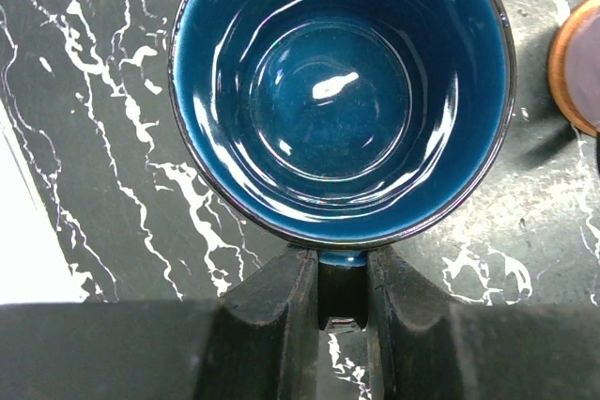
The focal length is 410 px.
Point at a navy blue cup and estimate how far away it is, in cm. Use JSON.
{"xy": [341, 61], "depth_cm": 14.5}
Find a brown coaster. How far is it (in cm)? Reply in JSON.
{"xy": [557, 80], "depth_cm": 23.7}
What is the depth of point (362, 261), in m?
0.114
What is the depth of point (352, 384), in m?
0.268
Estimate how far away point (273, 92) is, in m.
0.144
